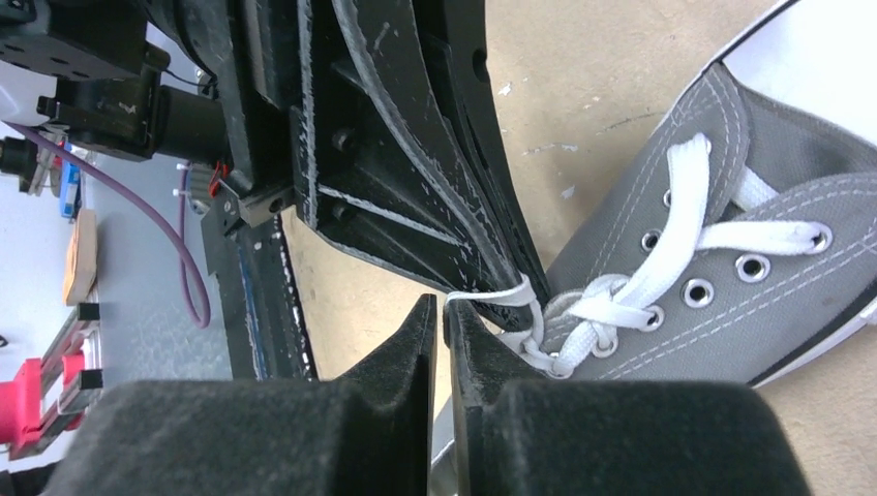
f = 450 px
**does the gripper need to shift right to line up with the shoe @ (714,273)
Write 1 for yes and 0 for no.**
1

